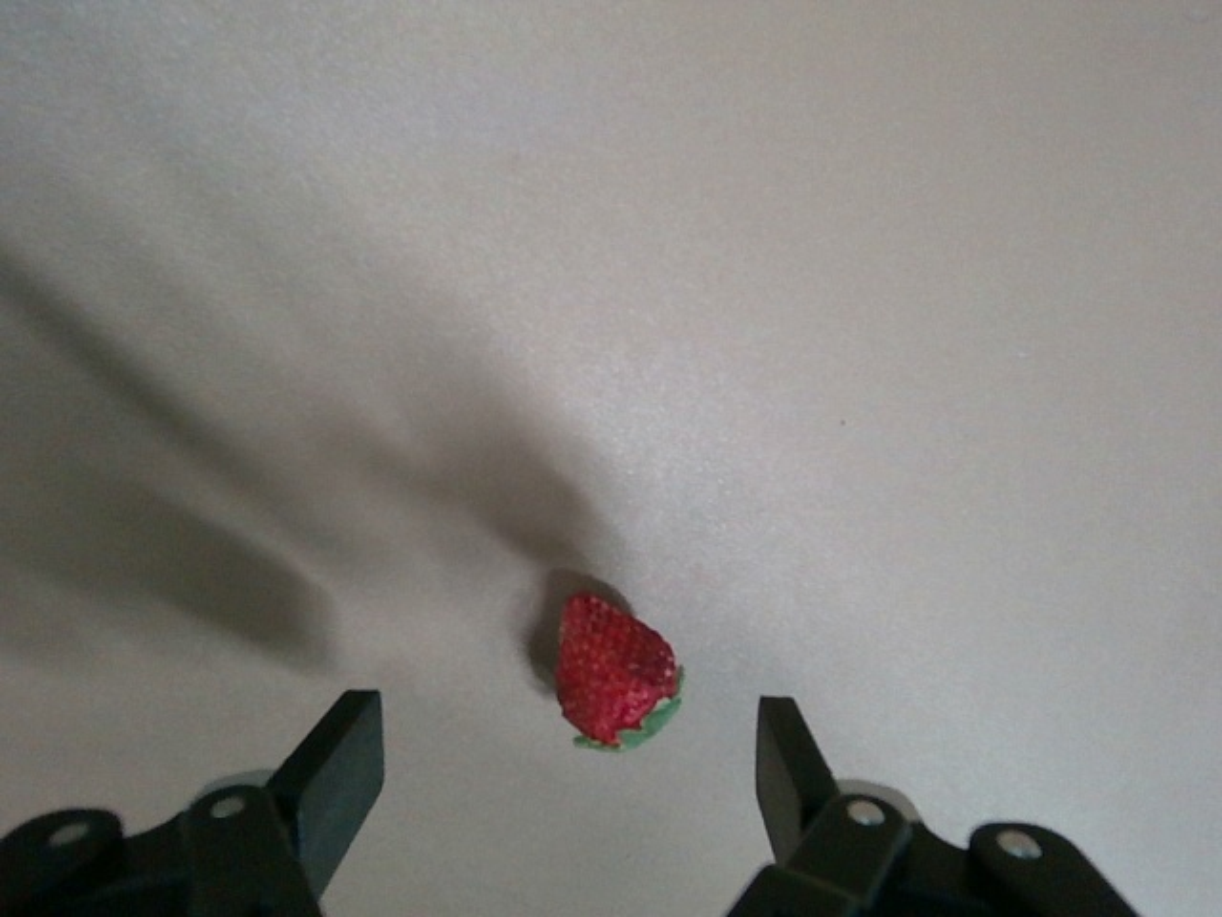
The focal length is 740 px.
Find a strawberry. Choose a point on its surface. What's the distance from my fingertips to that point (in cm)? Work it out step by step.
Where the fingertips would meet: pixel (570, 746), depth ≈ 16.4 cm
Strawberry: pixel (617, 673), depth ≈ 16.8 cm
Forward = object depth − fingertip depth = 16.8 − 16.4 = 0.4 cm
Right of the fingertips ≈ 1.0 cm
Down from the fingertips ≈ -1.5 cm
Distance = √(forward² + right² + down²) = √(0.4² + 1.0² + (-1.5)²) = 1.8 cm
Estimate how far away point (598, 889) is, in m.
0.21
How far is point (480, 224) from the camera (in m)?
0.15
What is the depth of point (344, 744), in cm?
13.2
